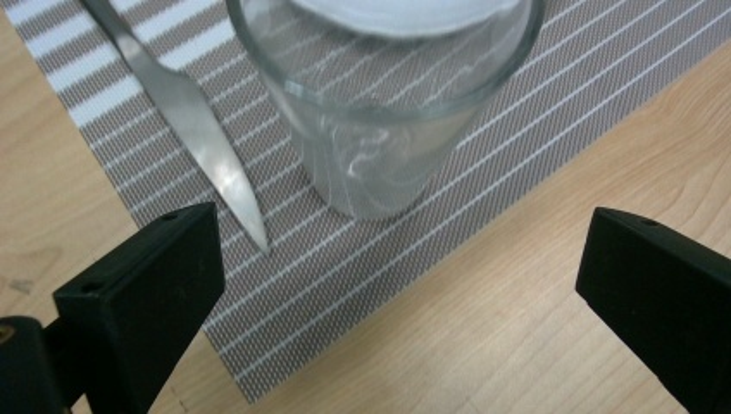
Q: is the striped placemat at (518, 128) further away than 10 cm from cam
a) No b) Yes
A: b
Q: Estimate depth: pixel (131, 59).
a) 11.1 cm b) 18.6 cm
A: b
Q: Estimate how far the knife at (199, 128) lies from the tumbler at (388, 112) in the physical scene.
a) 7.0 cm b) 14.0 cm
A: b
